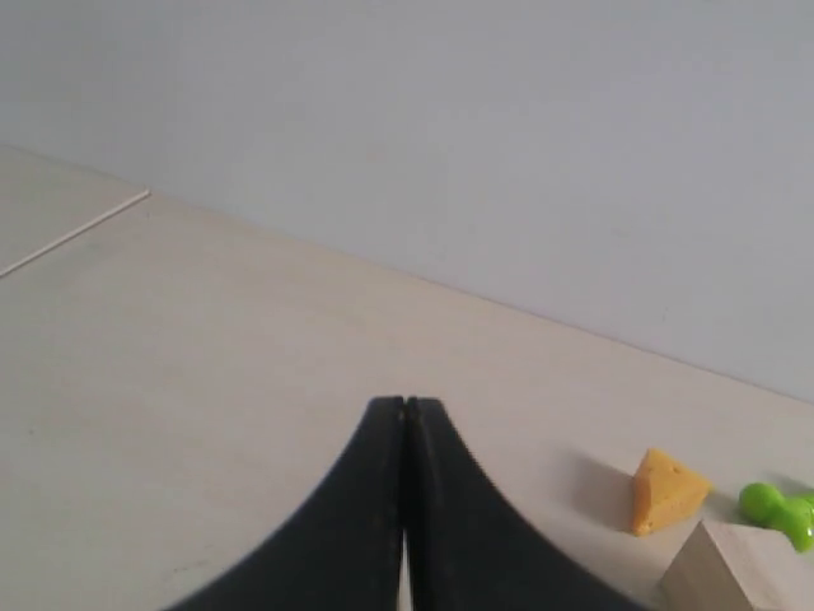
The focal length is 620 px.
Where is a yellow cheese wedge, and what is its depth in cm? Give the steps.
Position in the image: (668, 490)
Opposite edges: (633, 483), (688, 517)
Span in pixels = sqrt((688 - 633)**2 + (517 - 483)**2) = 65 px
Real span ~ 4.9 cm
Distance = focal length * real span / span in pixels = 620 * 4.9 / 65 = 46.7 cm
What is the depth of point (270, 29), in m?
0.63
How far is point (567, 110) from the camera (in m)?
0.62
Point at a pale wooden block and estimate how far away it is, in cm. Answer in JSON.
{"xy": [730, 567], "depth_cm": 35.2}
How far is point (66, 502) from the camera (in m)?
0.35
